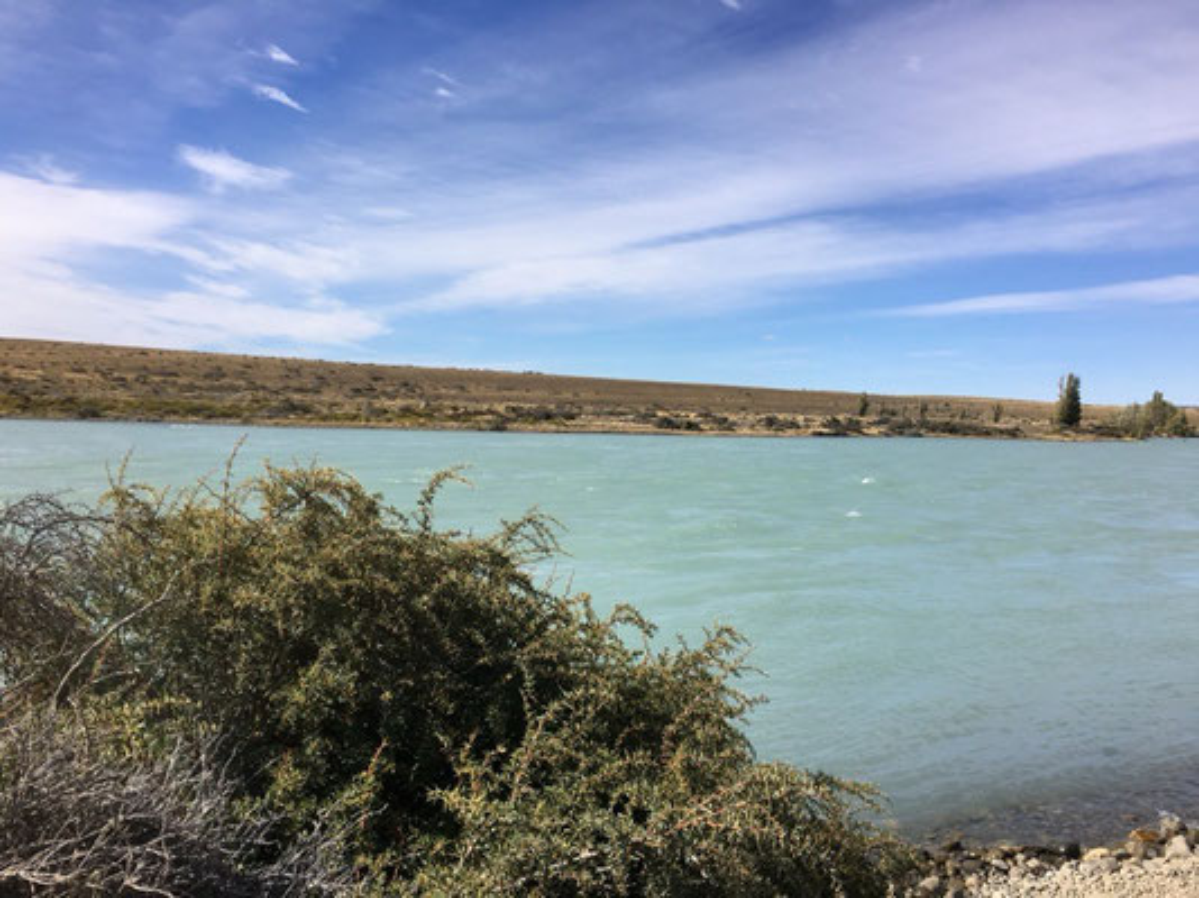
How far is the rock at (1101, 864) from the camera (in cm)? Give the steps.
Opposite edges: (1078, 868), (1119, 861)
Physical size ≈ 26.4 cm
Size in the image = √((1119 - 1078)² + (868 - 861)²) = 42 px
Focal length ≈ 810 px
Depth = focal length × physical size / size in the image = 810 × 26.4 / 42 = 509.1 cm
